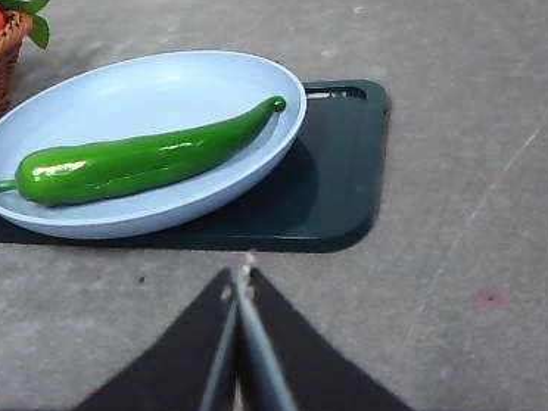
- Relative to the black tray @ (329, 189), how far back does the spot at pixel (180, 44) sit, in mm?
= 195
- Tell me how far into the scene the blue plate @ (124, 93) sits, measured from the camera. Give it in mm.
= 453
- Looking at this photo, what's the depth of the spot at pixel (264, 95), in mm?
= 410
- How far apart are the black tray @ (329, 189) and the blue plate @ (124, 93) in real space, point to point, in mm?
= 179
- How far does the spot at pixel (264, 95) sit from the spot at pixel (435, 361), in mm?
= 206
